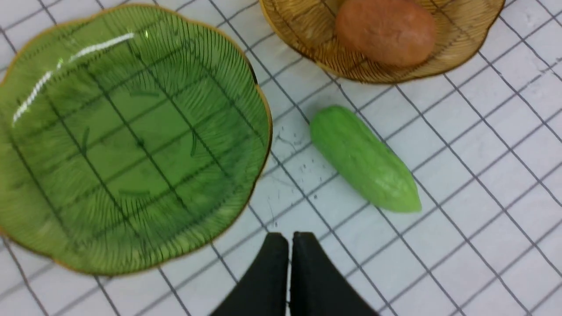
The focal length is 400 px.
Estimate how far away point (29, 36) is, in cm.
40.2
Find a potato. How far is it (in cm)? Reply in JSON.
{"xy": [385, 27], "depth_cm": 36.4}
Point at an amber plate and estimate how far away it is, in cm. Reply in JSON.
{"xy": [301, 19], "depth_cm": 41.9}
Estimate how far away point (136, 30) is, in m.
0.38
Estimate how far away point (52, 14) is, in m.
0.41
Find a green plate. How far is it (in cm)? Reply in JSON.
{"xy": [135, 115], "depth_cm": 38.5}
